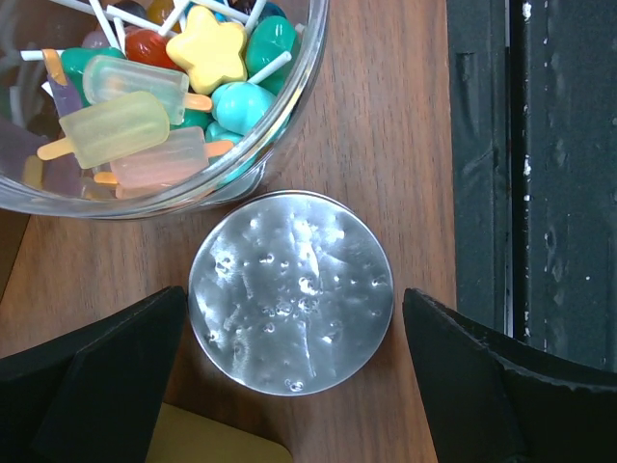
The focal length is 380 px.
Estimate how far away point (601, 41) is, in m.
0.162
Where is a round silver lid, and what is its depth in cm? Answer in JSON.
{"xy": [292, 292], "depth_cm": 14.0}
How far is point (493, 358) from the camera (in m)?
0.081
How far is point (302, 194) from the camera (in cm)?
14.2
